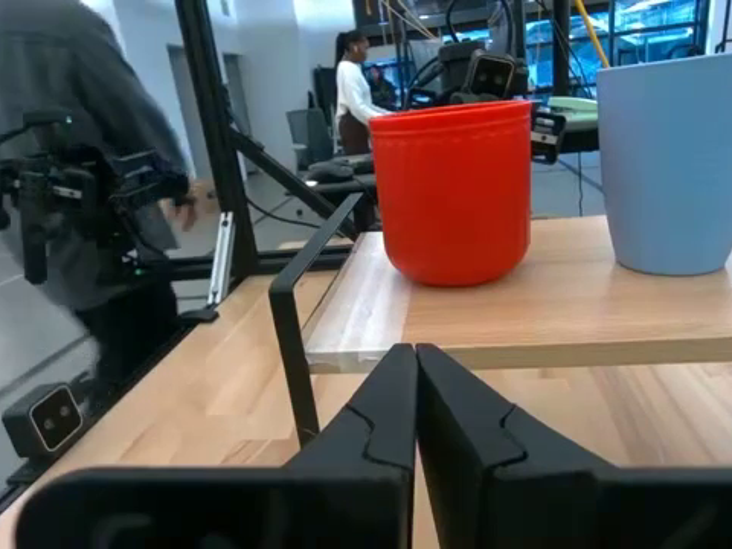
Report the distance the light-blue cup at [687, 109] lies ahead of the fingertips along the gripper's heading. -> around 0.126 meters
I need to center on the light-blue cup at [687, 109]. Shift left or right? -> right
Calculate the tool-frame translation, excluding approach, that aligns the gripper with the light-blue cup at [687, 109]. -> right 0.123 meters and up 0.050 meters
